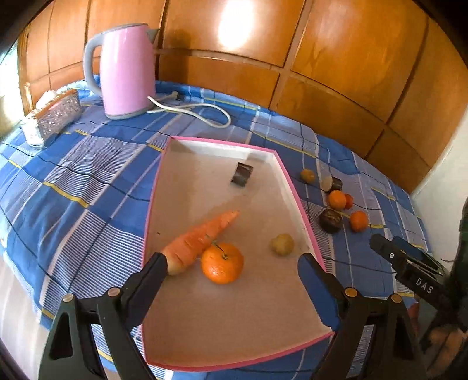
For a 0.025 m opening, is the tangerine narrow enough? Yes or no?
no

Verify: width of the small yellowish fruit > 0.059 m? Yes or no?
no

